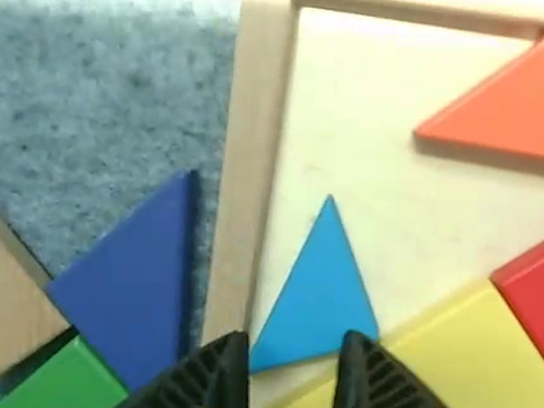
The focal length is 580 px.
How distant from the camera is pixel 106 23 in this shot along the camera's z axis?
136 mm

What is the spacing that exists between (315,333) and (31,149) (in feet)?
0.270

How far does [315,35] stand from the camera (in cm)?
12.7

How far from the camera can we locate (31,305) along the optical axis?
0.141m

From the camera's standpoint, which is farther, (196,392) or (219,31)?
(219,31)

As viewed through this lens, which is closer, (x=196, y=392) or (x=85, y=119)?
(x=196, y=392)

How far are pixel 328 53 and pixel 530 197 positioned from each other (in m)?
0.054

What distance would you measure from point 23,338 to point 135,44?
7.6 centimetres

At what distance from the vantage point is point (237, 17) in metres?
0.131

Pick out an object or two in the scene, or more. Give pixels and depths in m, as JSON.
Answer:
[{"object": "plain wooden triangle", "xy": [10, 305], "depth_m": 0.142}, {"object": "square wooden tray", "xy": [260, 127], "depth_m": 0.126}, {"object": "green square", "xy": [62, 403], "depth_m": 0.144}, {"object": "dark blue triangle", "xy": [137, 280], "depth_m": 0.136}, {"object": "small light blue triangle", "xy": [314, 293], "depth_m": 0.132}]

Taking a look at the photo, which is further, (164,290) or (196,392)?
(164,290)

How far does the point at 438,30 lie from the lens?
12.2 cm

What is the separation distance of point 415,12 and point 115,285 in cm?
9.0

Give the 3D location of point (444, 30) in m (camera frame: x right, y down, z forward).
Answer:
(0.036, -0.036, 0.122)

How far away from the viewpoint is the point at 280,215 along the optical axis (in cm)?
13.4

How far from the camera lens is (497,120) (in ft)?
0.377

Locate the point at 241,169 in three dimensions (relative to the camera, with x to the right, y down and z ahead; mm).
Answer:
(-7, -8, 128)

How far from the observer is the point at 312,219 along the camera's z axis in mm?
133
